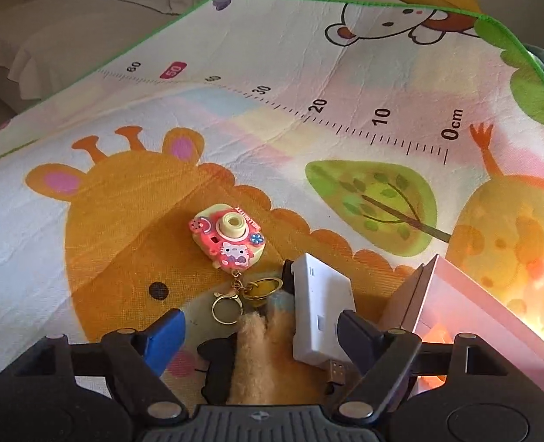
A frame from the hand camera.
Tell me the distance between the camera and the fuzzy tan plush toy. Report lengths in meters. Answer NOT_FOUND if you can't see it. 0.164m
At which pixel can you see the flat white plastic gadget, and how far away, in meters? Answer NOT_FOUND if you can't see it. (319, 305), 0.196m
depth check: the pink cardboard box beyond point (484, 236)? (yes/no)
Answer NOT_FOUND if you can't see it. No
